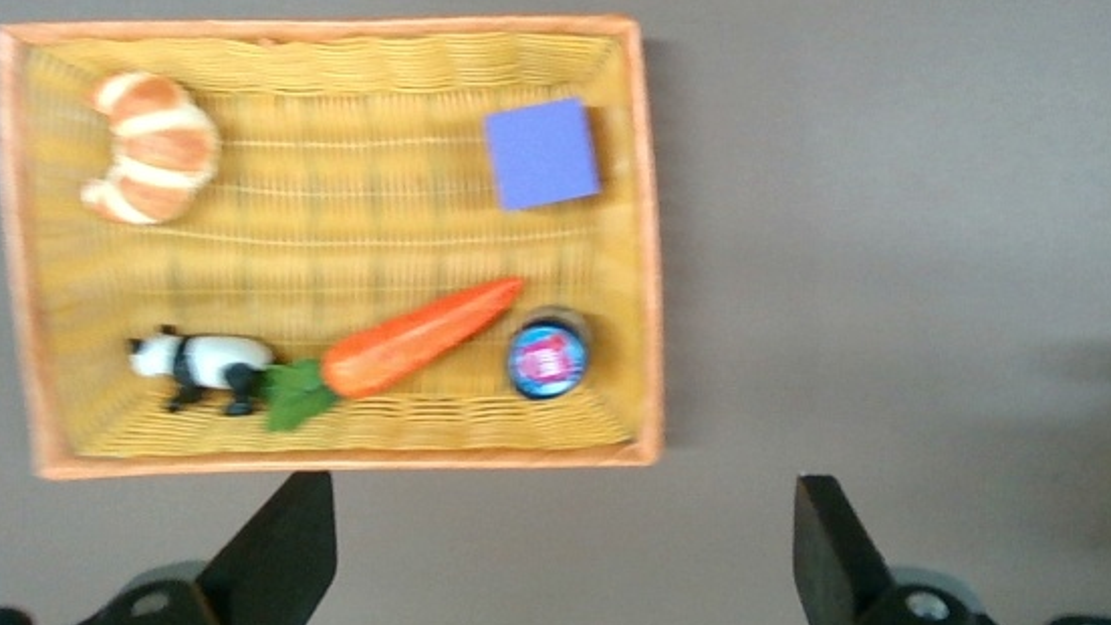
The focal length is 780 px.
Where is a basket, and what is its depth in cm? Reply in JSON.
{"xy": [349, 208], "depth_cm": 54.2}
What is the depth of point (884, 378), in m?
0.56
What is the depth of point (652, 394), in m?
0.49
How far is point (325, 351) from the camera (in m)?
0.55
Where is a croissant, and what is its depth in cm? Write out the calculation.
Position in the image: (166, 138)
Edges: (145, 222), (160, 78)
Apparent span = sqrt((160 - 145)^2 + (222 - 78)^2) = 145 px
Physical span ≈ 9.4 cm
Distance from the camera = focal length * physical span / apparent span = 780 * 9.4 / 145 = 50.6 cm
